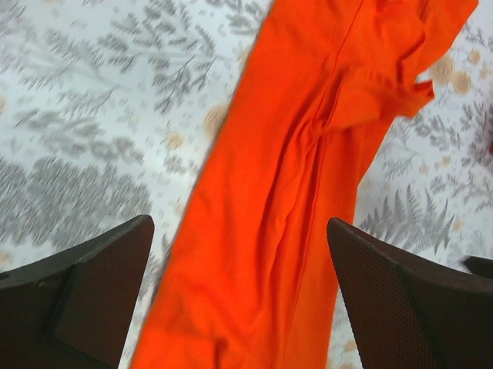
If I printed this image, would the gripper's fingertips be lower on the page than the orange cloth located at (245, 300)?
No
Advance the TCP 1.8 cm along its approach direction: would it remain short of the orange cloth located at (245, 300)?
Yes
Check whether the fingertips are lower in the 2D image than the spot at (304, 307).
No
